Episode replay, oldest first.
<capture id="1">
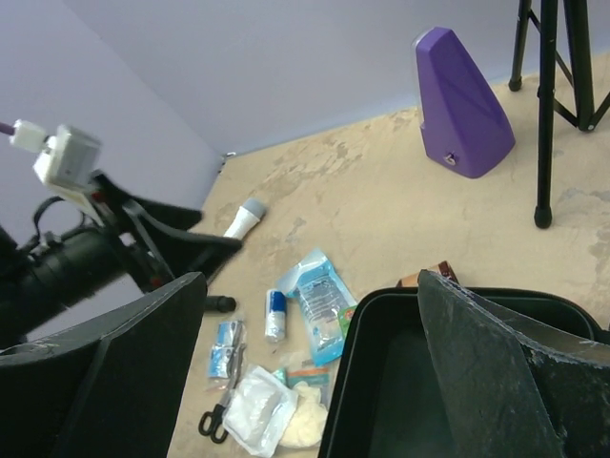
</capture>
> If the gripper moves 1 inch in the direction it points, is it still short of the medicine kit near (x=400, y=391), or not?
Yes.
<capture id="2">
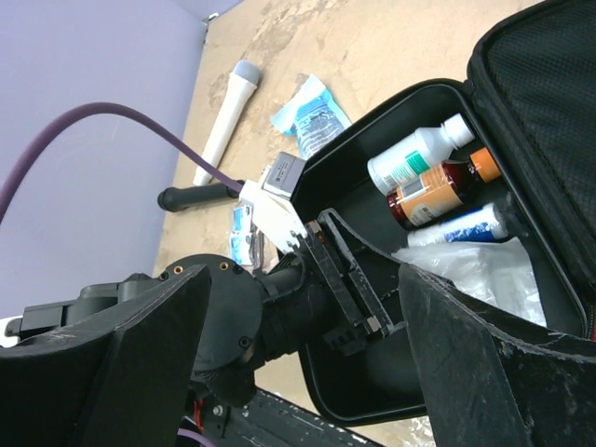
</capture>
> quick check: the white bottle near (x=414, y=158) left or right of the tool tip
Right.
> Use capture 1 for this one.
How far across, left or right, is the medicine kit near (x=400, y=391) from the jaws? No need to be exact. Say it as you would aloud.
Four inches to the right.
